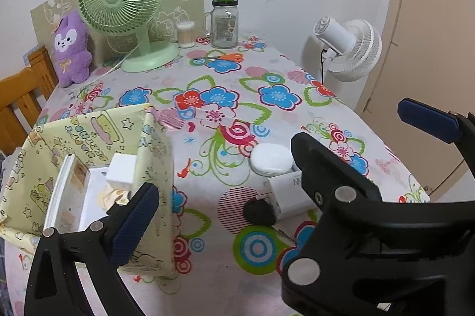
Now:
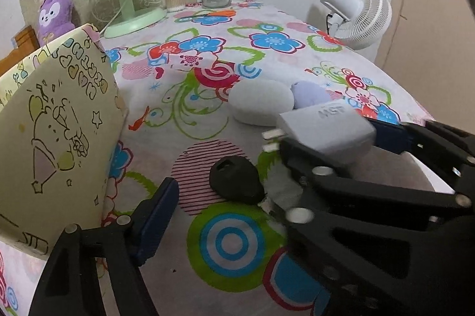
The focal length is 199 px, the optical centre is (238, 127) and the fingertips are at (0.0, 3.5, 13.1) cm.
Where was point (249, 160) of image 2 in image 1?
[266, 201]
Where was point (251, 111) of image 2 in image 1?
[264, 168]
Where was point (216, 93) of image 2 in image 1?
[239, 150]
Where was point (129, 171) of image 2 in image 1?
[187, 208]
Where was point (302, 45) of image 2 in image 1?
[300, 100]
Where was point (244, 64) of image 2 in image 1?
[257, 124]
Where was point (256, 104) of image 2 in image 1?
[267, 164]
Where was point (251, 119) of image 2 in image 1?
[264, 173]
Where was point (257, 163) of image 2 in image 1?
[270, 202]
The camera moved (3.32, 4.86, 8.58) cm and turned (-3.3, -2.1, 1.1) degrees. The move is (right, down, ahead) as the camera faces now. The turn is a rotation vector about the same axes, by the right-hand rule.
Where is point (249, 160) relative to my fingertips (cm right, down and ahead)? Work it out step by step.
Match in image 1: (266, 201)
Lens distortion: too large to triangulate
Estimated depth ≈ 13.9 cm
Right of the camera = (x - centre x) · depth / focal length = (249 - 238) · 13.9 / 199 = 0.8 cm
Down from the camera = (y - centre y) · depth / focal length = (160 - 127) · 13.9 / 199 = 2.3 cm
Offset = (right, down, depth) - fingertips = (0.8, 2.3, 13.9) - (0.0, 3.5, 13.1) = (0.8, -1.2, 0.8) cm
Between the fingers? maybe
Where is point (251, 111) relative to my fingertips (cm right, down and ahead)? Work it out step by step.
Match in image 1: (264, 168)
Lens distortion: small
With the camera's turn undone = (264, 168) rotated by (3.3, 2.1, -1.1) degrees = (272, 156)
Disparity in y = 156 - 111 = 45 px
Pixels from centre = 156 - 127 = 29 px
Depth = (focal length · move down - pixels from centre · move ahead) / disparity = (199 · 4.86 - 29 · 8.58) / 45 = (967.14 - 248.82) / 45 = 718.32 / 45 = 16.0 cm
Right of the camera = (x - centre x) · depth / focal length = (251 - 238) · 16.0 / 199 = 1.0 cm
Down from the camera = (y - centre y) · depth / focal length = (111 - 127) · 16.0 / 199 = -1.3 cm
Offset = (right, down, depth) - fingertips = (1.0, -1.3, 16.0) - (0.0, 3.5, 13.1) = (1.0, -4.8, 2.9) cm
Between the fingers? no
